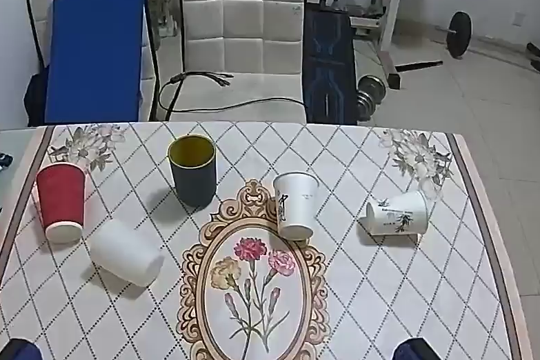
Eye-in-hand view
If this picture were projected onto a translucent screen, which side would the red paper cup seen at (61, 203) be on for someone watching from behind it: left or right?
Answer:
right
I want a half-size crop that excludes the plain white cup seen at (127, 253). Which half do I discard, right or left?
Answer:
left
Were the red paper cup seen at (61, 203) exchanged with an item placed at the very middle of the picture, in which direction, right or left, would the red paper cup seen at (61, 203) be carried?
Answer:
right
